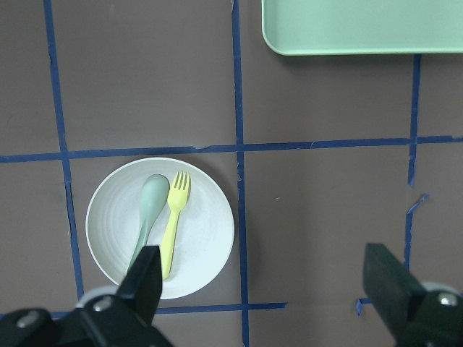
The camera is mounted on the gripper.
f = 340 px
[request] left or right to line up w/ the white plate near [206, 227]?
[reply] Left
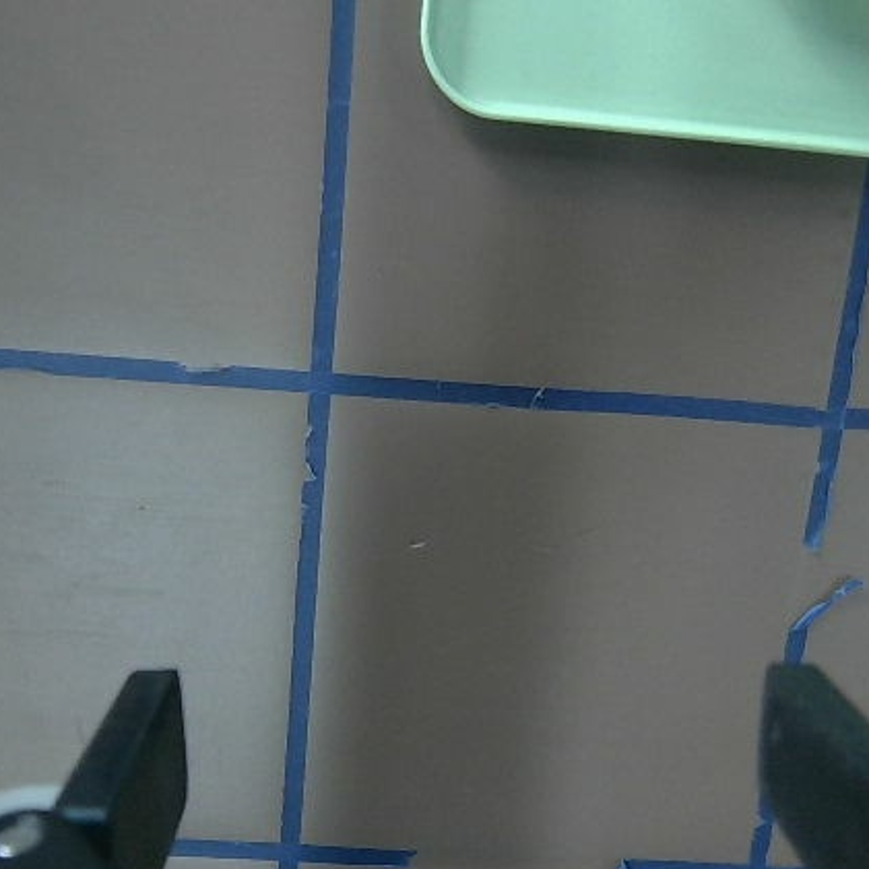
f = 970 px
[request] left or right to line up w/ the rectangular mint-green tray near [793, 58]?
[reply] Right
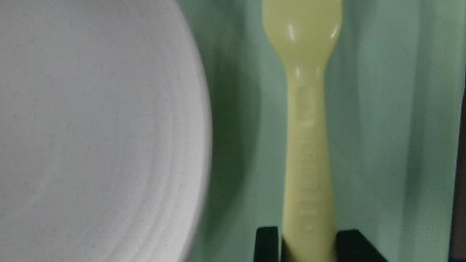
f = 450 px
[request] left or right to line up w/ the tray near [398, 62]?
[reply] Right
